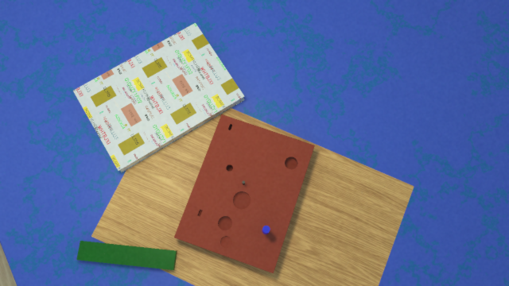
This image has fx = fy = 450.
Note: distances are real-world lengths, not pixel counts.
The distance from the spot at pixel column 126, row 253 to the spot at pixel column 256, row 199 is 22.2 cm.
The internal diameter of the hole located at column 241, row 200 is 2.8 cm.
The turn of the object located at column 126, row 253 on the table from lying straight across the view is 6 deg.
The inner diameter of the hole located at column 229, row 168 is 1.1 cm.
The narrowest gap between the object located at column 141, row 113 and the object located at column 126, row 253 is 11.6 cm.
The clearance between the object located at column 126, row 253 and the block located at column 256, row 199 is 1.8 cm.
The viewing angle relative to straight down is 15 deg.
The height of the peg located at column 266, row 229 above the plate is 3.6 cm.
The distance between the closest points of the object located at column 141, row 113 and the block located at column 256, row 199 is 0.9 cm.
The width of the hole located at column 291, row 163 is 2.1 cm.
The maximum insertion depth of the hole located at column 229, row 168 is 1.7 cm.
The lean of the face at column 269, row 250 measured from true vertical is 90 deg.
